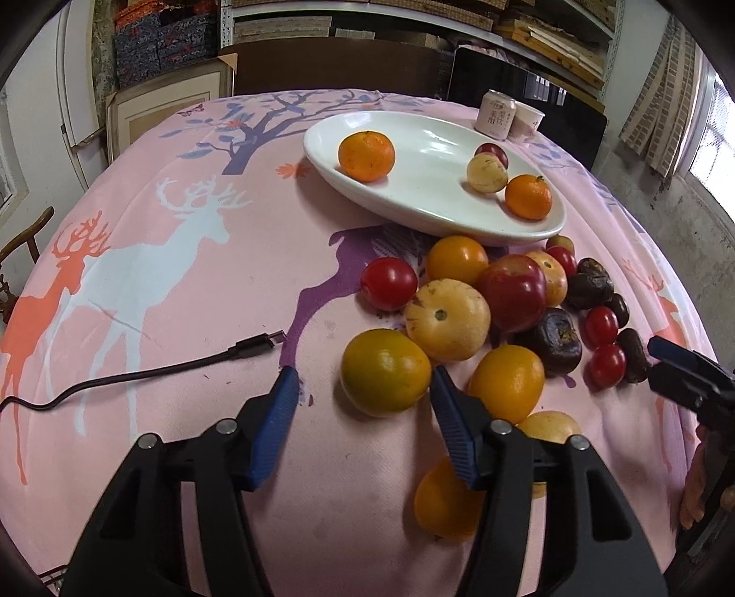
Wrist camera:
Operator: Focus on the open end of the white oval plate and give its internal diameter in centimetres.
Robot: 25.0
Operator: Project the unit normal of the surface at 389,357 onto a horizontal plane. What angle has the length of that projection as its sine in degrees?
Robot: 7
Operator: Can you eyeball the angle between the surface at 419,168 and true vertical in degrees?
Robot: 88
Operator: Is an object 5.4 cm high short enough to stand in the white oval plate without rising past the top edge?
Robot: no
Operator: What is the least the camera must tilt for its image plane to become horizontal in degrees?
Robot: 39
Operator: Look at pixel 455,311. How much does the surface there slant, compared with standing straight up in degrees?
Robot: 58
